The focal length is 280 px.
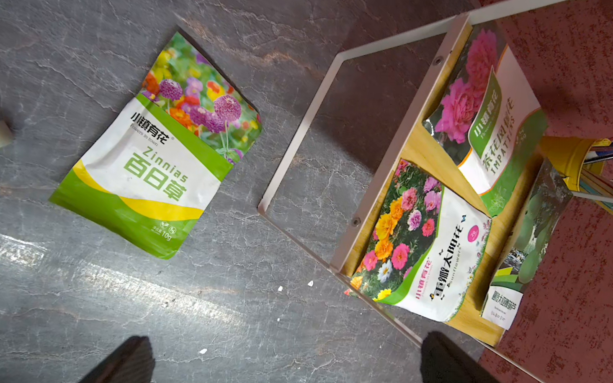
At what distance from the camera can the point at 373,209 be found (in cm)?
20.7

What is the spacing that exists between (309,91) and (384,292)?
0.225 m

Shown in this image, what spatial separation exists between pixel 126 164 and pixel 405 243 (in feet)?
0.816

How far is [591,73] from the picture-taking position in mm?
514

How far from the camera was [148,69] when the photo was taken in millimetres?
248

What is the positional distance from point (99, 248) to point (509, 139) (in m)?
0.391

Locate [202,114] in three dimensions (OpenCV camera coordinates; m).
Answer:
(-0.104, -0.072, 0.273)

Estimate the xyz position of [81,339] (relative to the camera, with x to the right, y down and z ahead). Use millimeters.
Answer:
(-223, 137, 264)

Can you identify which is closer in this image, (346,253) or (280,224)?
(346,253)

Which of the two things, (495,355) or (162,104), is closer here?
(162,104)

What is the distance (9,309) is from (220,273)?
0.188 metres

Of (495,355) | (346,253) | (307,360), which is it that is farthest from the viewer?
(495,355)

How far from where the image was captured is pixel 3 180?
0.689ft

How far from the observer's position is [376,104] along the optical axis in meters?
0.397

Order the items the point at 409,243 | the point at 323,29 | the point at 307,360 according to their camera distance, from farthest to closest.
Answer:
1. the point at 307,360
2. the point at 323,29
3. the point at 409,243

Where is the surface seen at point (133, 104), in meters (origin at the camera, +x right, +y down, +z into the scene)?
(-0.154, -0.072, 0.239)

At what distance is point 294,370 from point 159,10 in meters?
0.453

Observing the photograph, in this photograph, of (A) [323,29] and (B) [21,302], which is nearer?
(B) [21,302]

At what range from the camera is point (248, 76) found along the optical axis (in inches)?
11.68

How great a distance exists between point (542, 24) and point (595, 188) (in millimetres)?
265

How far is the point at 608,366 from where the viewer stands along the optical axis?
63.9 centimetres

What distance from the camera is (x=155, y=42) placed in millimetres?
246

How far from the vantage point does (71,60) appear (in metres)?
0.218
